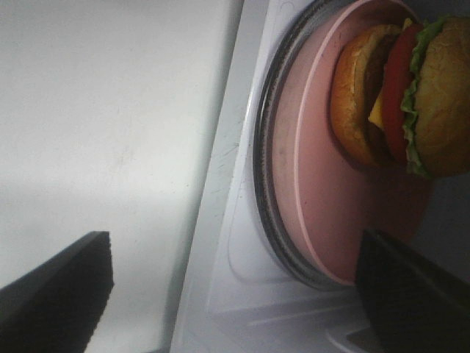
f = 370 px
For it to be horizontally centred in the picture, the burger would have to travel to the left.
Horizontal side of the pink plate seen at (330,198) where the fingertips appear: left
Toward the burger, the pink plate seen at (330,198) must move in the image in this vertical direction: up.
